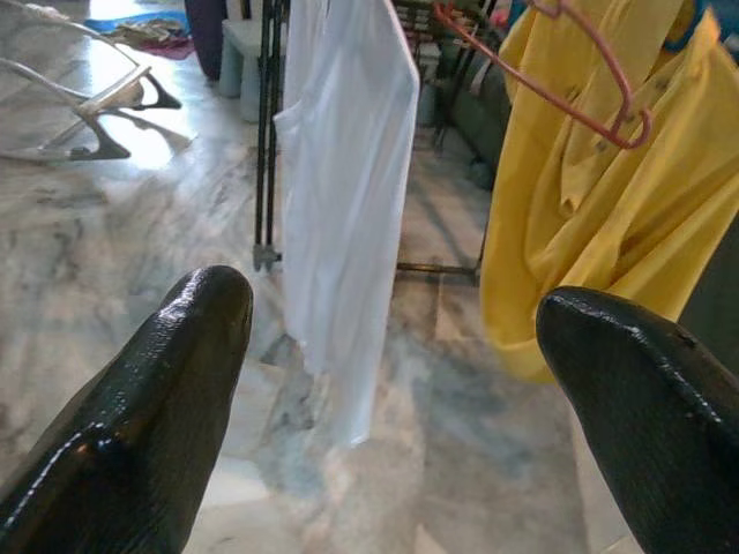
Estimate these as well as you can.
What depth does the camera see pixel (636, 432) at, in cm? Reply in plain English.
I'd say 7.0 cm.
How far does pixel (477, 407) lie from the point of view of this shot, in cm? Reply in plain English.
Maybe 93.3 cm.
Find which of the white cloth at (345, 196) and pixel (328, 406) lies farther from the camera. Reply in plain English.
Pixel (328, 406) lies farther out.
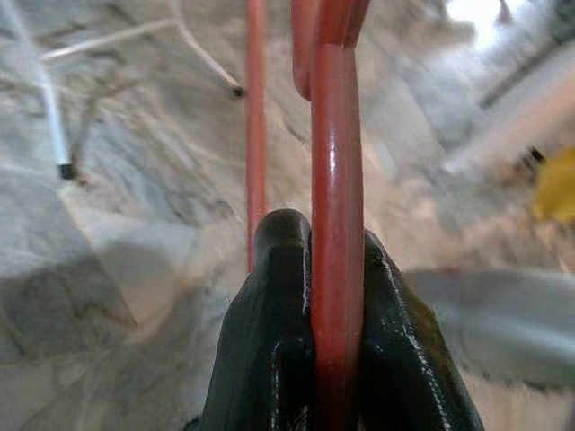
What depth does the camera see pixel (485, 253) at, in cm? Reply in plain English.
I'd say 101.5 cm.
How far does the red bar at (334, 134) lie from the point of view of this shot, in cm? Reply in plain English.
Maybe 6.1 cm.
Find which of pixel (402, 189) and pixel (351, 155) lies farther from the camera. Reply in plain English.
Pixel (402, 189) lies farther out.
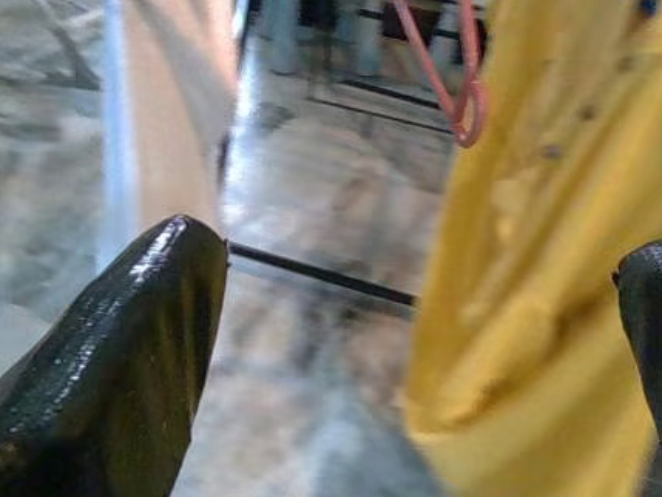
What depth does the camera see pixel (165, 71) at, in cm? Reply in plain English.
I'd say 46.8 cm.
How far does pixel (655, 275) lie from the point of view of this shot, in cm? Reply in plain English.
Maybe 9.0 cm.
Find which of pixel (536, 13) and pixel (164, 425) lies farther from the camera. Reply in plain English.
Pixel (536, 13) lies farther out.
